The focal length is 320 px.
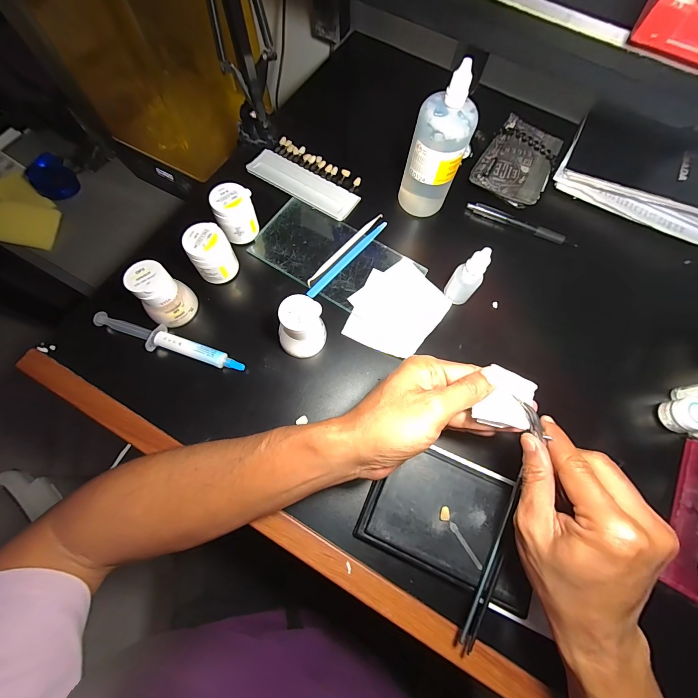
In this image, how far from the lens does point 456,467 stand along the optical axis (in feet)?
0.984

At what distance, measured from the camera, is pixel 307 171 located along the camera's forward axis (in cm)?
42.8

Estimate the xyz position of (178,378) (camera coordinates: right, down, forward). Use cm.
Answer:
(-19.2, 3.3, 35.6)

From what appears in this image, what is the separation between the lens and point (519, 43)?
0.456 m

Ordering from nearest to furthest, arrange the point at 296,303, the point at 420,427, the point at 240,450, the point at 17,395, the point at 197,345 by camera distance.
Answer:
the point at 420,427 < the point at 240,450 < the point at 296,303 < the point at 197,345 < the point at 17,395

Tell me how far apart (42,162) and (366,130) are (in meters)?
0.592

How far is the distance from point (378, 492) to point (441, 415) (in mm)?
121

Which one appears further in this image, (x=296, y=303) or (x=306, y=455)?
(x=296, y=303)

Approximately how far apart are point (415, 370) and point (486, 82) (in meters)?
0.534

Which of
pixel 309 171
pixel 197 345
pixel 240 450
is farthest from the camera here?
pixel 309 171

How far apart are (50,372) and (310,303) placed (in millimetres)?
272

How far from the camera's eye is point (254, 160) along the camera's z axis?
425 mm

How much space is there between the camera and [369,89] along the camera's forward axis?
1.794 feet

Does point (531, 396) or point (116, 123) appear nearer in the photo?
point (531, 396)

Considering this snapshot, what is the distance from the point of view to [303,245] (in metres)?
0.390

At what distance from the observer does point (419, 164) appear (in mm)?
350

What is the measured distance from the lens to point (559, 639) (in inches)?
8.32

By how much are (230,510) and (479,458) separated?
235 mm

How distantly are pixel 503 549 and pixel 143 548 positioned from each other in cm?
28.6

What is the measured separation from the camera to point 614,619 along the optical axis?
192mm

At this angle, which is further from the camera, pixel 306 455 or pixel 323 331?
pixel 323 331

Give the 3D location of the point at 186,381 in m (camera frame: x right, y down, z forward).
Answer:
(-0.181, 0.036, 0.354)

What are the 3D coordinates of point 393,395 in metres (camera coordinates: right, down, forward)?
(0.032, 0.033, 0.226)
